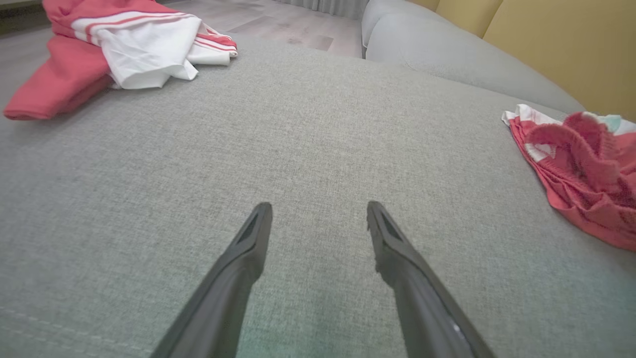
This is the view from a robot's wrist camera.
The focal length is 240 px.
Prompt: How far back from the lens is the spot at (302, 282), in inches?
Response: About 4.8 inches.

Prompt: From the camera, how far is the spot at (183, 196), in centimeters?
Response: The depth is 14.2 centimeters.

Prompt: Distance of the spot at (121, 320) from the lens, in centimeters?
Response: Estimated at 10.2 centimeters.

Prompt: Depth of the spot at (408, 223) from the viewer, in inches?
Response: It's about 6.0 inches away.

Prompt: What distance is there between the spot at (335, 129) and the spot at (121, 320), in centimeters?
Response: I'd say 17.9 centimeters.

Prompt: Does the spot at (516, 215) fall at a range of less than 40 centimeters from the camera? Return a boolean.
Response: True

